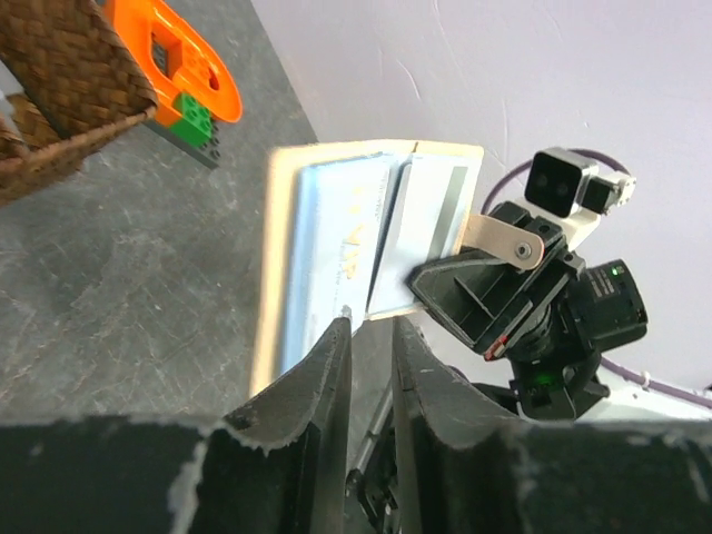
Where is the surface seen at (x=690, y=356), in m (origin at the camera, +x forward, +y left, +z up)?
(0.712, -0.515, -0.138)

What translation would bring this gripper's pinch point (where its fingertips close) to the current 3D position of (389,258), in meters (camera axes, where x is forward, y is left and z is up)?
(0.103, -0.013, 0.023)

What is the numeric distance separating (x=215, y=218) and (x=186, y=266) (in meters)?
0.07

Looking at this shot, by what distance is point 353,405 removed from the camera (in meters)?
0.52

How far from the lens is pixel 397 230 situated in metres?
0.25

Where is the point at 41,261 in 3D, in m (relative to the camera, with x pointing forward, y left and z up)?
(0.272, 0.174, 0.003)

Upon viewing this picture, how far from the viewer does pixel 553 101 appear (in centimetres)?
67.4

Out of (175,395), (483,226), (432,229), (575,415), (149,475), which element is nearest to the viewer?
(149,475)

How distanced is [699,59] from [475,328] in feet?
1.89

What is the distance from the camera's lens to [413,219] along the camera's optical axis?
0.25m

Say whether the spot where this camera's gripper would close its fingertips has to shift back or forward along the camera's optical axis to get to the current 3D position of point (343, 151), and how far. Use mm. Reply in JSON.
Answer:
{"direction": "forward", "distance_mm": 47}

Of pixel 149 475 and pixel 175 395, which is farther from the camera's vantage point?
pixel 175 395

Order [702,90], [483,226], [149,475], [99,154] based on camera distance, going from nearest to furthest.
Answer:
1. [149,475]
2. [483,226]
3. [99,154]
4. [702,90]

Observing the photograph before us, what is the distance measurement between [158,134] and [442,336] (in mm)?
579

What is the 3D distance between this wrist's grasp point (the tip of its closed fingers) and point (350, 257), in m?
0.07

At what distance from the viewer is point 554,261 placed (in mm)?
321

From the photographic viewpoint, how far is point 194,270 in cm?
37.9

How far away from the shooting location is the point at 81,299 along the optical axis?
0.934 feet

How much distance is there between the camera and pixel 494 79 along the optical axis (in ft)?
2.25

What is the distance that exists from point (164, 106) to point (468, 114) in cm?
46.6

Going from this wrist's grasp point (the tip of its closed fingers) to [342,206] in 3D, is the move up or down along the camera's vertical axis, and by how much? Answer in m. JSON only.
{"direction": "up", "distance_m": 0.044}

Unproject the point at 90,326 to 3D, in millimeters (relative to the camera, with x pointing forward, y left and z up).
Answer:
(283, 153, -34)

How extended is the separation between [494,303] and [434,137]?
47.0 centimetres

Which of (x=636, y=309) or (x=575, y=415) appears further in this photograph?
(x=575, y=415)

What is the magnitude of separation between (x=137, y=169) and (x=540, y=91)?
55.6 cm

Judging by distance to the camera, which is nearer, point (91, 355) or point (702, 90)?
point (91, 355)

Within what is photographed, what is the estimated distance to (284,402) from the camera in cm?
8.4
